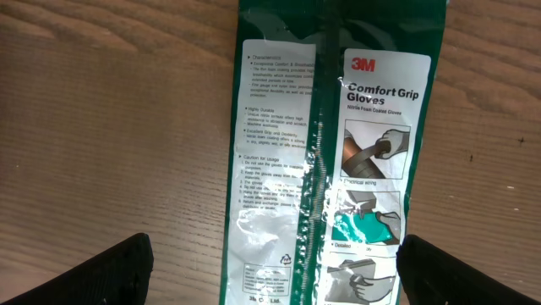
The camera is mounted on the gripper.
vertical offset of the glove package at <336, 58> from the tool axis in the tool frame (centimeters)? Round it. 5 up
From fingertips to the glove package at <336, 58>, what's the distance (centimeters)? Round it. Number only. 13
